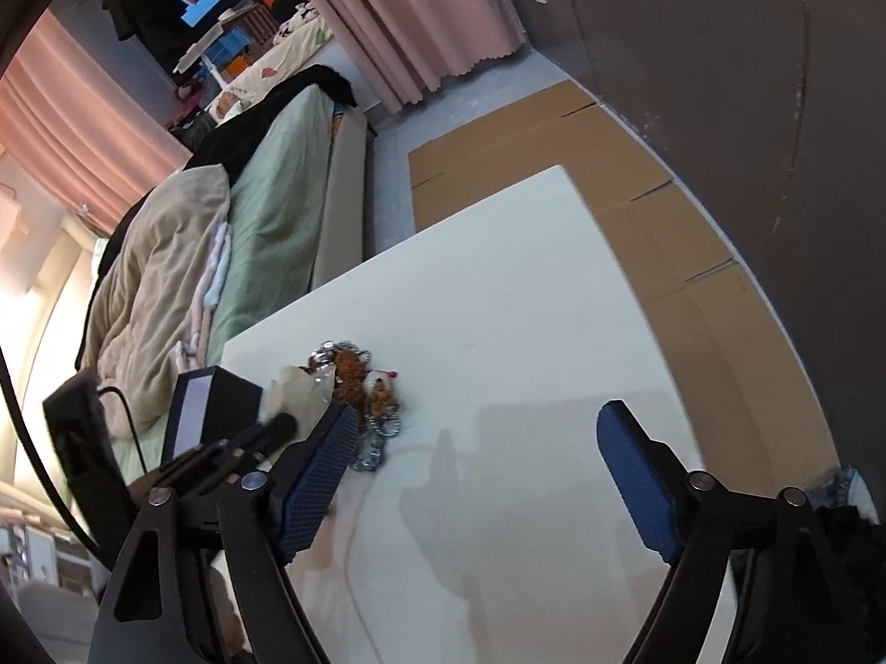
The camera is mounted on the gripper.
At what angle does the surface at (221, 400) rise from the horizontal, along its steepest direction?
89°
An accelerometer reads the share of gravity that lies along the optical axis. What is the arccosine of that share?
40°
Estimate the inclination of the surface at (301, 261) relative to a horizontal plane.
86°
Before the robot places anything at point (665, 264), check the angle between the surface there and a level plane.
1°
